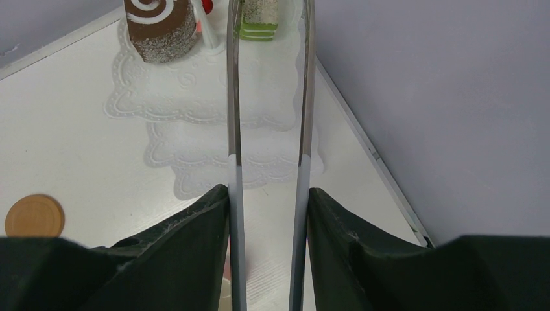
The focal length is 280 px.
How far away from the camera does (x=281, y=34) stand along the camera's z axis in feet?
0.750

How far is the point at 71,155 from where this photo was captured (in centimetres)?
47.1

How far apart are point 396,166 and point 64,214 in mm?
579

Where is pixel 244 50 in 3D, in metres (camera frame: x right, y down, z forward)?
(-0.023, -0.088, 0.235)

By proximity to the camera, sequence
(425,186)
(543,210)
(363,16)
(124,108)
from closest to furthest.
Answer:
1. (124,108)
2. (543,210)
3. (363,16)
4. (425,186)

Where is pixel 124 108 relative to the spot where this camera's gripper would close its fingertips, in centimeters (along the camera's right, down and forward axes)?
(-11.2, -5.4, 6.6)

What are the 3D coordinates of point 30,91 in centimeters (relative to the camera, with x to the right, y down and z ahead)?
(-42.0, -10.9, 47.9)

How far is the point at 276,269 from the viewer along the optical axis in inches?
18.20

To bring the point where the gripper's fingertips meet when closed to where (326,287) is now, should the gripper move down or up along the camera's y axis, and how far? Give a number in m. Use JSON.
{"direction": "down", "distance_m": 0.027}

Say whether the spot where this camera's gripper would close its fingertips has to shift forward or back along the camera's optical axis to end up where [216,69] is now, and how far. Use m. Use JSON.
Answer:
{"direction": "forward", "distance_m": 0.083}

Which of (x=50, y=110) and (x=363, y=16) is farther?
(x=50, y=110)

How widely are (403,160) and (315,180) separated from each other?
0.522 ft

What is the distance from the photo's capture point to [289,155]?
1.104ft

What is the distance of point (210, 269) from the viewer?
10.0cm

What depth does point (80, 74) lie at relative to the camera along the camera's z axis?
0.485m

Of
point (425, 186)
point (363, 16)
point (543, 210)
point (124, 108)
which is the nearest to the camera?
point (124, 108)

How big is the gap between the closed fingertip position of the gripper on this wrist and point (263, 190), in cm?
32.9

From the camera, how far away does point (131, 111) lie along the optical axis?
216 millimetres

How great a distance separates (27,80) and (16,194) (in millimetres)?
197

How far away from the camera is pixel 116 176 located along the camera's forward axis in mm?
470

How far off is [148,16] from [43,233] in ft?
1.479

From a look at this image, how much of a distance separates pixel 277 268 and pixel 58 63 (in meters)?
0.519

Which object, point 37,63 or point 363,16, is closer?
point 363,16

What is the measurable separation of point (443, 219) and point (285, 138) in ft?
1.065

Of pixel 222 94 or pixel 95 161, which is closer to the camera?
pixel 222 94

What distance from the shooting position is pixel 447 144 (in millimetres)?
378

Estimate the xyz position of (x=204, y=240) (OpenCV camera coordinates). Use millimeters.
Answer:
(-22, 28, 91)
